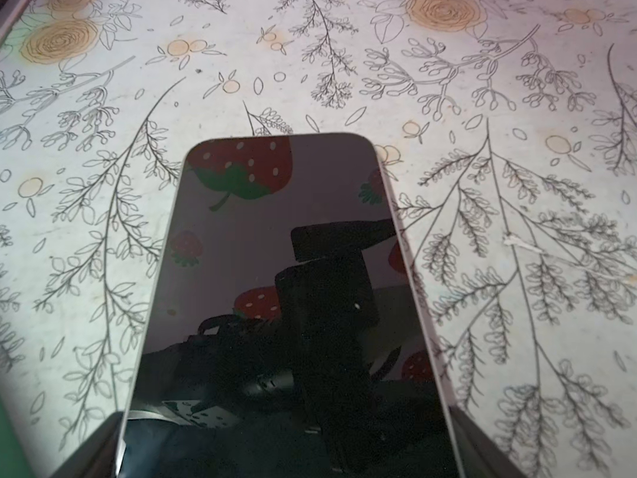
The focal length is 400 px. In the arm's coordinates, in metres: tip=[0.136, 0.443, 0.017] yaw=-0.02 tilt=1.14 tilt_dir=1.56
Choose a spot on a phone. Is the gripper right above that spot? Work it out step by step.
Phone: pixel (289, 462)
Where the gripper would land: (280, 434)
Offset right in the image ≈ 0.002 m
Offset up in the image ≈ -0.006 m
Image right, in the arm's axes = (cos(yaw), sin(yaw)) = (cos(-0.02), sin(-0.02)) = (1.000, -0.020)
Image up, in the arm's axes = (-sin(yaw), cos(yaw)) = (0.020, 1.000)
Move = offset right × image right + offset up × image up = 0.002 × (1.000, -0.020) + (-0.006) × (0.020, 1.000) = (0.002, -0.006) m
New position = tip + move = (0.136, 0.443) + (0.002, -0.006) = (0.138, 0.437) m
Length of the move = √(0.002² + (-0.006)²) = 0.006 m
Lined up (within 0.02 m)? 0.006 < 0.02, so yes
